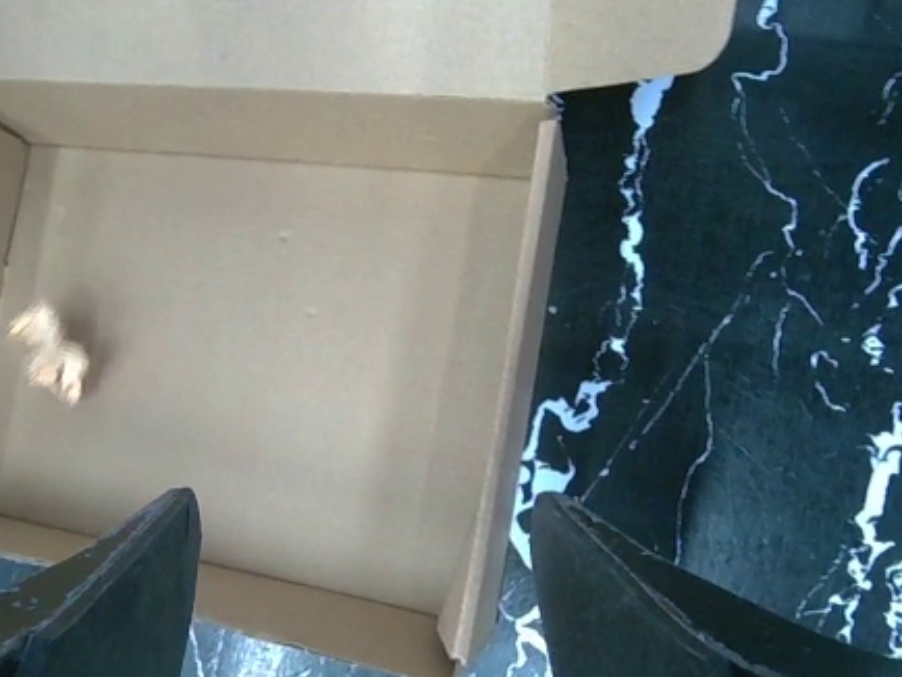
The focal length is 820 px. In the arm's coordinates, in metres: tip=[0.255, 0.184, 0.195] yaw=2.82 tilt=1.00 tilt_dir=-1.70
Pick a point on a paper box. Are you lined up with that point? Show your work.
Paper box: at (235, 129)
Spot straight below the gripper: (478, 497)
Gap right in the picture ≈ -0.099 m
Gap up in the picture ≈ 0.149 m
Picture right, in the arm's axes = (cos(yaw), sin(yaw)) = (cos(2.82), sin(2.82)) = (-0.949, 0.316)
Picture up, in the arm's axes = (-sin(yaw), cos(yaw)) = (-0.316, -0.949)
Move = gap right · picture right + gap up · picture up = -0.099 · (-0.949, 0.316) + 0.149 · (-0.316, -0.949) = (0.047, -0.173) m
New position = tip + move = (0.255, 0.184) + (0.047, -0.173) = (0.302, 0.011) m
Distance to move = √(0.047² + (-0.173)²) = 0.179 m
Lined up (within 0.02 m)? 0.179 ≥ 0.02, so no
